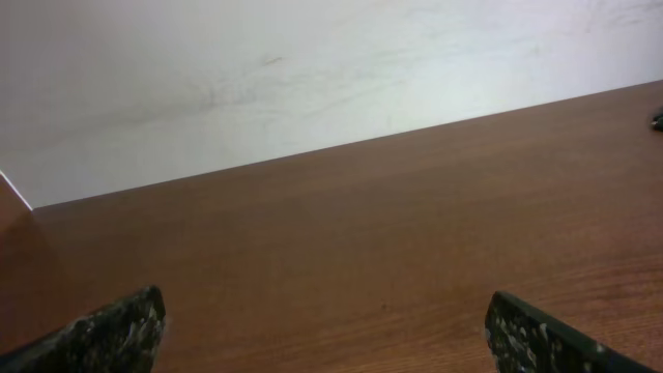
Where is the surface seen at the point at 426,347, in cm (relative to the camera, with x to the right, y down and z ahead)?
(7.3, 12.5, 26.0)

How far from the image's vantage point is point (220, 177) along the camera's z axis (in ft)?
1.977

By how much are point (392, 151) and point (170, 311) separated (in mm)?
394

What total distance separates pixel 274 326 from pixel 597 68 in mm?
689

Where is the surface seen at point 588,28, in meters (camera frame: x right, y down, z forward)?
(0.431, -0.266, 0.558)

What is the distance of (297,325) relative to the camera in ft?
0.983

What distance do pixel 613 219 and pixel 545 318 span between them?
35.6cm

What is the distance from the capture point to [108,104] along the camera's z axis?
558 mm

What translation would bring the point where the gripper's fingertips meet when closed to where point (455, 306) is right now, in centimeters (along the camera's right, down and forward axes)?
(10.6, 6.8, 19.2)

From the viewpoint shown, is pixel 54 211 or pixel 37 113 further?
pixel 54 211

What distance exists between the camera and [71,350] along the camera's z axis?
61 millimetres

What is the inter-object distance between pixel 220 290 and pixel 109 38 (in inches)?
17.05

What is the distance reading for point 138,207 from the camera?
0.561m

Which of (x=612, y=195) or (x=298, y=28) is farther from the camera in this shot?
(x=298, y=28)

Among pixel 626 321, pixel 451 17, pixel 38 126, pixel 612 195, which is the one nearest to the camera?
pixel 626 321

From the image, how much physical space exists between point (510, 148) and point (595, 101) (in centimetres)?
23.5

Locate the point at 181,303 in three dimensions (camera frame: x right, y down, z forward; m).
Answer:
(-0.157, 0.121, 0.349)

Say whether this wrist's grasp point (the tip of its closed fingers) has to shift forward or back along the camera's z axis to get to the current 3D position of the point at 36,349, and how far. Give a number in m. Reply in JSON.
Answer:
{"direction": "back", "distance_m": 0.036}

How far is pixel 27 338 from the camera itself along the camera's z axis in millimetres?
348

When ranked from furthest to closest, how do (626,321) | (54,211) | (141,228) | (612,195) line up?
(54,211) > (141,228) > (612,195) > (626,321)

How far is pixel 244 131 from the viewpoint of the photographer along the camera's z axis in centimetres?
60.1

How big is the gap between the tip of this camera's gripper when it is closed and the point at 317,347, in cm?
20.7

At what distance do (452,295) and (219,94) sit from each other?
0.473 m

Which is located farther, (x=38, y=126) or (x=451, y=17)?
(x=38, y=126)

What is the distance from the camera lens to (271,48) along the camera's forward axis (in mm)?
536

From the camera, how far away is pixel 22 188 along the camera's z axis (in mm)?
620

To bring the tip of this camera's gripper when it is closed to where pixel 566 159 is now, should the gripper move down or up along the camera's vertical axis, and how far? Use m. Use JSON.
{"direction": "up", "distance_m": 0.071}
